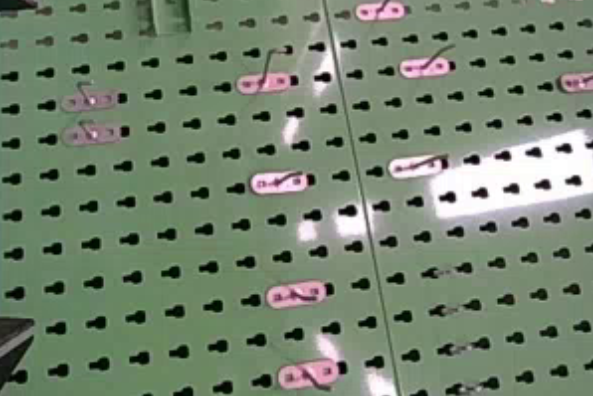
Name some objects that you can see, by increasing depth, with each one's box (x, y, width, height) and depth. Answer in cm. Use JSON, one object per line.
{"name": "pink pegboard hook", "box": [279, 360, 61, 30], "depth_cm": 54.5}
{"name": "pink pegboard hook", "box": [267, 281, 61, 29], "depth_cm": 56.1}

